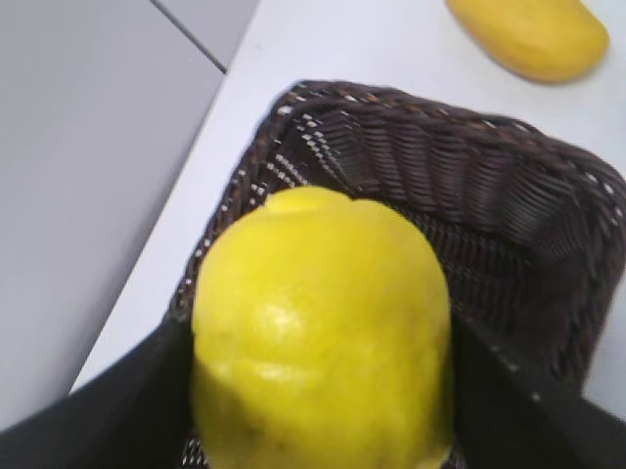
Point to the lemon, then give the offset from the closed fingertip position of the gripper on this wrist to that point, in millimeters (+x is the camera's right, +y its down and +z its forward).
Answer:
(323, 333), offset (-1, -11, -30)

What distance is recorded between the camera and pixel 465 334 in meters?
0.10

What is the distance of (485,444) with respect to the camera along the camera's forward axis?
0.09 metres

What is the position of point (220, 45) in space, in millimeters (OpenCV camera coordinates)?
(-102, -188, 515)

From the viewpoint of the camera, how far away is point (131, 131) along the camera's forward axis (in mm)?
459

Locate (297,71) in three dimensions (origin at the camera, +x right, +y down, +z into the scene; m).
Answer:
(-0.017, -0.143, 0.460)

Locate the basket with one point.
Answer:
[489,195]

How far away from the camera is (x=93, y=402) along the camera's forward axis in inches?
3.08

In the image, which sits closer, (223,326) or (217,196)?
(223,326)

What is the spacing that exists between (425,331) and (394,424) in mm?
20

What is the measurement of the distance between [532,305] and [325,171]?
174mm

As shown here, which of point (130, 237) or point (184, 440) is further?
point (130, 237)

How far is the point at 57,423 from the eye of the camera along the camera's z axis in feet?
0.24

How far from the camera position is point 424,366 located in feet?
0.32

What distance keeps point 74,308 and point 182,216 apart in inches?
5.20

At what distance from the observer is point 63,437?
0.223 ft

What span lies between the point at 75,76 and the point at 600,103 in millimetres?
411

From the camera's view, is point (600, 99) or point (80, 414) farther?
point (600, 99)

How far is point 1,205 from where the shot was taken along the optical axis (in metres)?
0.39
